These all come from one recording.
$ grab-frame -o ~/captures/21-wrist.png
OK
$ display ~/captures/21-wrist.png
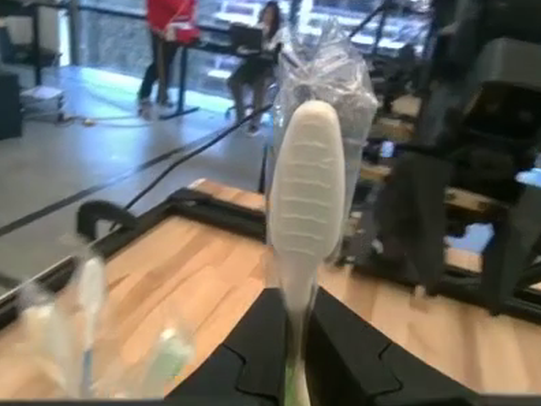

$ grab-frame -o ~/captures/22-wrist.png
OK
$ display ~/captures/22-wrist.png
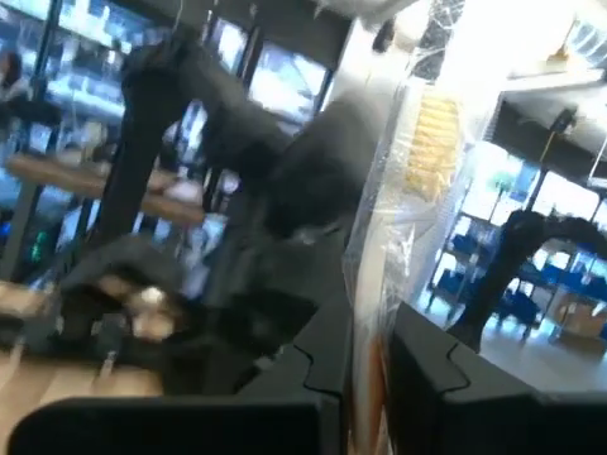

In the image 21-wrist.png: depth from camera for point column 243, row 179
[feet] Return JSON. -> {"result_ft": 10.9}
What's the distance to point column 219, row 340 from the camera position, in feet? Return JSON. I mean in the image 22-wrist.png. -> {"result_ft": 0.7}
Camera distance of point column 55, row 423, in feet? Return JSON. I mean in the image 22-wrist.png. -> {"result_ft": 0.1}
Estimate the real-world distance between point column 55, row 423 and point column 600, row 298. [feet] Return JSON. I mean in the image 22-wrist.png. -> {"result_ft": 18.1}
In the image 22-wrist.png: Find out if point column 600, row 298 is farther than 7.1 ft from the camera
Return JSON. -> {"result": true}
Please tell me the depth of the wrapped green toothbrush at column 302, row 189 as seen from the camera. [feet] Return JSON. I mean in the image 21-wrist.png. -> {"result_ft": 0.3}
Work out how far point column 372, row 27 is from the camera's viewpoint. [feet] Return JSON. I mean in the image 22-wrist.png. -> {"result_ft": 13.4}
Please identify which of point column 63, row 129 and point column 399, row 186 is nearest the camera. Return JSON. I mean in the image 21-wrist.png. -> {"result": "point column 399, row 186"}
